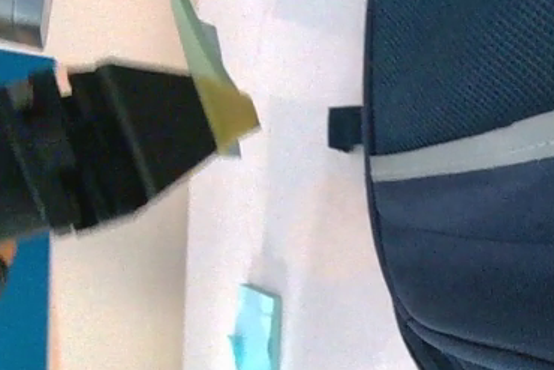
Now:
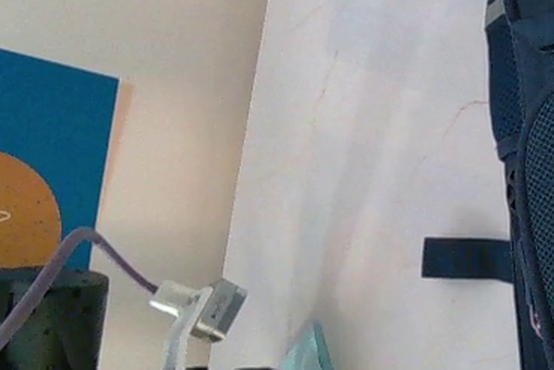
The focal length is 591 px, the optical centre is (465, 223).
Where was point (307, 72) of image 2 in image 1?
[243, 33]
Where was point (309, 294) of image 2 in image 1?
[264, 260]
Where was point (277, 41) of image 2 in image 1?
[213, 4]
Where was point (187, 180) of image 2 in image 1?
hidden
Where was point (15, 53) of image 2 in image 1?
out of view
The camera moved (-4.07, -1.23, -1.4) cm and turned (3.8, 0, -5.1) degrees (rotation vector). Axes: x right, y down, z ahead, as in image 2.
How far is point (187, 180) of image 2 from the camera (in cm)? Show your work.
Match in image 1: hidden, so can't triangulate
Depth by eye ≈ 72.8 cm
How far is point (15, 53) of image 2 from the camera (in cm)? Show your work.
Match in image 1: out of view, so can't triangulate
Depth by eye ≈ 61.5 cm
